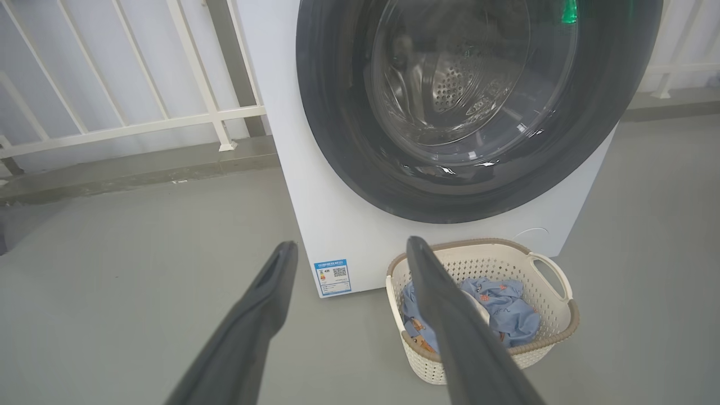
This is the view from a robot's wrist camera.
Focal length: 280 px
How much jaw opening does the blue sticker require (meters)? Return JSON.
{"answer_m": 0.061}
How far into the scene is the blue sticker, counting from the camera (meters)? Return JSON.
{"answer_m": 0.553}
Please compute the straight-line distance between the basket at [496, 259] and the blue sticker at [331, 270]. Report lengths in meters. Return JSON.
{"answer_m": 0.332}
How far away from the viewer does the white washing machine sit (meters)? Return JSON.
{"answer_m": 0.450}
